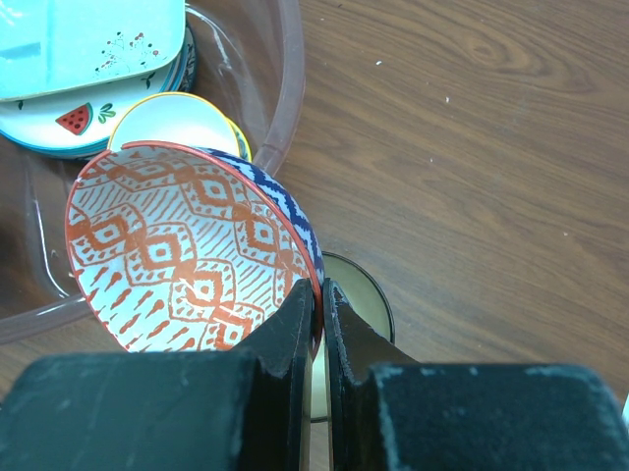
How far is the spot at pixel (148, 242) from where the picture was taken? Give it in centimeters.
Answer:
About 18.2cm from the camera.
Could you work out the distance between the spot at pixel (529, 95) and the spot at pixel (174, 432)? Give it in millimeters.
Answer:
About 485mm apart.
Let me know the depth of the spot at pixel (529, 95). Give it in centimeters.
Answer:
The depth is 41.6cm.
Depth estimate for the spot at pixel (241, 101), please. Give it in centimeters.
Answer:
That's 41.3cm.
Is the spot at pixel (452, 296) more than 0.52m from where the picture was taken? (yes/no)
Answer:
no
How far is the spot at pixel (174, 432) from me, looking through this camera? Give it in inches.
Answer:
Around 1.2in.
